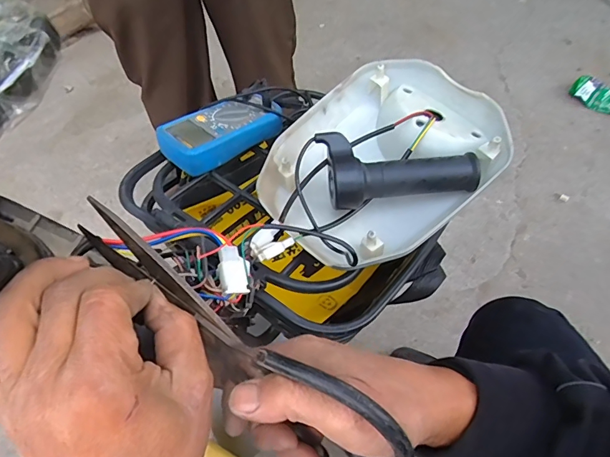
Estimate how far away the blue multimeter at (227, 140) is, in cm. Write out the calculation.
Edge pixels: (165, 157), (281, 109)
Actual span: about 13.9 cm
Span in pixels = sqrt((281 - 165)^2 + (157 - 109)^2) = 126 px
Focal length: about 430 px
Distance from the camera = focal length * actual span / span in pixels = 430 * 13.9 / 126 = 47.4 cm
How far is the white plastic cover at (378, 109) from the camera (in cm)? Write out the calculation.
Edge pixels: (306, 251), (483, 92)
Actual span: about 23.4 cm
Span in pixels = sqrt((483 - 306)^2 + (251 - 92)^2) = 238 px
Distance from the camera = focal length * actual span / span in pixels = 430 * 23.4 / 238 = 42.3 cm
